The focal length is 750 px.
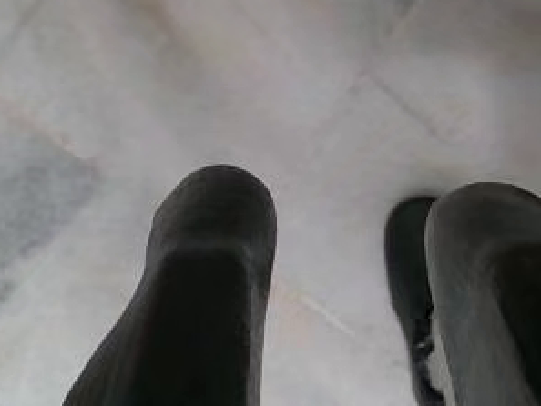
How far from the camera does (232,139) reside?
63.6 cm

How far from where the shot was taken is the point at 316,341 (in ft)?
2.125

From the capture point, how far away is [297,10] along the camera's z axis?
0.619 meters

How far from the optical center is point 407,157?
62.2 cm

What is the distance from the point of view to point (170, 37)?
2.079 ft

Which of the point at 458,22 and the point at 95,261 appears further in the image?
the point at 95,261

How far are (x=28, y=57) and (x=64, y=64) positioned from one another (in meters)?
0.032

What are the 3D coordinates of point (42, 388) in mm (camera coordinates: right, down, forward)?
(-200, 163, 686)

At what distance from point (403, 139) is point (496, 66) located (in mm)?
95

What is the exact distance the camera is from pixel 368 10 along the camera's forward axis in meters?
0.613

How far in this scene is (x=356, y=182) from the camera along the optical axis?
0.629 meters

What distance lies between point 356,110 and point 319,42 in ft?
0.206

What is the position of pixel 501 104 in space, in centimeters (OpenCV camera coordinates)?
(18.7, -7.9, 60.9)

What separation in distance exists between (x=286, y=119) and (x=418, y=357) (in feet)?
0.736

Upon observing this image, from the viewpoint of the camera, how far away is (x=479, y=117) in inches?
24.10

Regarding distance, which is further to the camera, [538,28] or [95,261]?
[95,261]

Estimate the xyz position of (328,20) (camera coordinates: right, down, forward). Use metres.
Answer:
(0.048, -0.149, 0.617)

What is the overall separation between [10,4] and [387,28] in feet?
1.042

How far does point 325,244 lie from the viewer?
2.091 ft

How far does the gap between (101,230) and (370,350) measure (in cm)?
25.0
